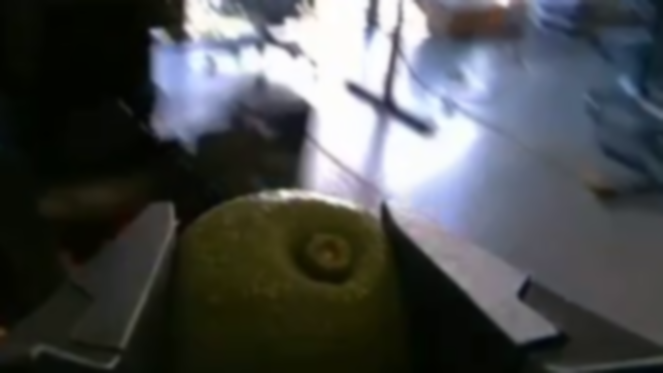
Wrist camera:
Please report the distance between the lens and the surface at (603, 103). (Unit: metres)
around 3.95 m
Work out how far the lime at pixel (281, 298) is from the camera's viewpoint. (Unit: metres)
around 0.08 m
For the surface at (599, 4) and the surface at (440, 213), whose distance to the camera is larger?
the surface at (599, 4)
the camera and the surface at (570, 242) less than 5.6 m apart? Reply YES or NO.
YES
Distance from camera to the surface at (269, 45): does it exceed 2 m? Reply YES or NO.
YES
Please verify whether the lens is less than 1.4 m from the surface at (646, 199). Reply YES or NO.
NO
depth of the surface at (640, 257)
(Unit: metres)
around 2.51 m
